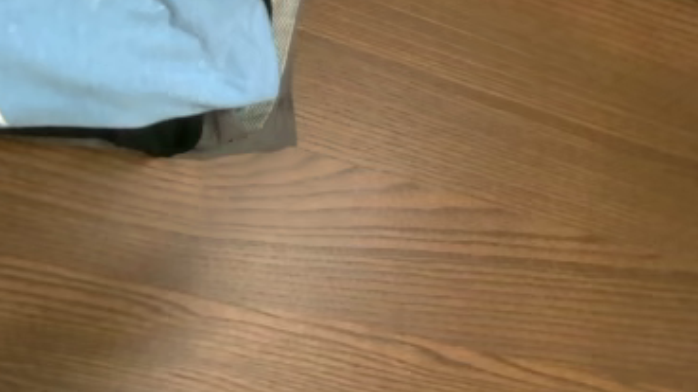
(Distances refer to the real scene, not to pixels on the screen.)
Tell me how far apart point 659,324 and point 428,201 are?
0.259 meters

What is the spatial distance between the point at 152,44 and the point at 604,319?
1.433ft

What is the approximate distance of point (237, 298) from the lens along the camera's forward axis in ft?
1.443

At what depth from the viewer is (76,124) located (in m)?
0.341

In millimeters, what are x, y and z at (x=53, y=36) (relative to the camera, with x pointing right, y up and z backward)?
(-149, 80, -314)

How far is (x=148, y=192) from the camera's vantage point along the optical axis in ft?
1.403

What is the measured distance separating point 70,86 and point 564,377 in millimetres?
441

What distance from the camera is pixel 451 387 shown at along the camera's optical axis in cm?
48.7

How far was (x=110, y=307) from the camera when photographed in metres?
0.413

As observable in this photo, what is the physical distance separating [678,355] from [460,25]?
36.5cm

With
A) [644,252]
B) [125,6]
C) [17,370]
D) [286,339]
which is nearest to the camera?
[125,6]

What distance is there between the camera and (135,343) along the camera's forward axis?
1.362ft

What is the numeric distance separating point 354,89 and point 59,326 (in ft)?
0.889

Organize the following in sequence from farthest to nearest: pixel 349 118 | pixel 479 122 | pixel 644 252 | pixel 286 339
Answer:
pixel 644 252, pixel 479 122, pixel 349 118, pixel 286 339

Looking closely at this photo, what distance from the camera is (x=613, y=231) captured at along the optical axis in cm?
55.3

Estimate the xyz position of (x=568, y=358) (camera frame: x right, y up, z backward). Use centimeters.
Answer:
(19.0, -14.1, -52.5)

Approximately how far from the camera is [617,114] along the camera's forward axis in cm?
56.7

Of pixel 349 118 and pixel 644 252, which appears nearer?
pixel 349 118

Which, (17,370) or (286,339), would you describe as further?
(286,339)

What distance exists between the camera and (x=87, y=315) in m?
0.407

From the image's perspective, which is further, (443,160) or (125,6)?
(443,160)

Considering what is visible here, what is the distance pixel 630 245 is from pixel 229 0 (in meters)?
0.418

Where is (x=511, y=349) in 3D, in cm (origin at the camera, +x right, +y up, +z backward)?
(13.6, -12.8, -50.8)
